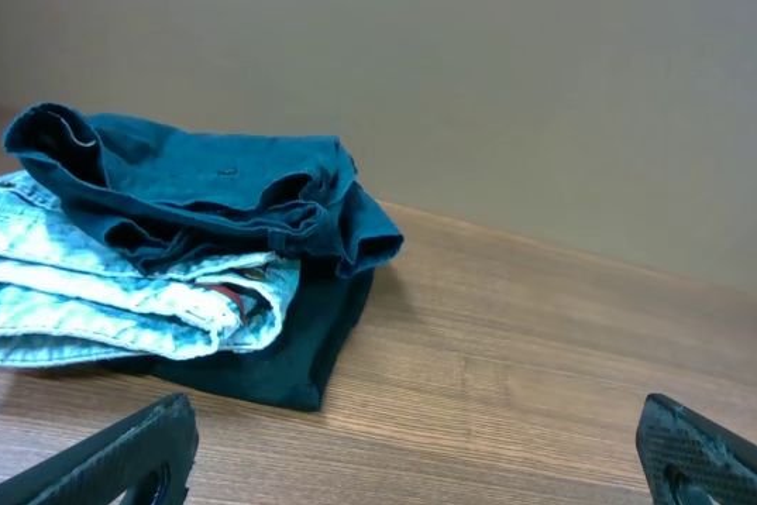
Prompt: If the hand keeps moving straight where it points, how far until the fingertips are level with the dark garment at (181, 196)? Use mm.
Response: Looks like 212 millimetres.

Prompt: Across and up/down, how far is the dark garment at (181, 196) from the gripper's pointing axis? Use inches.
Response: It's 6.1 inches left and 1.0 inches down.

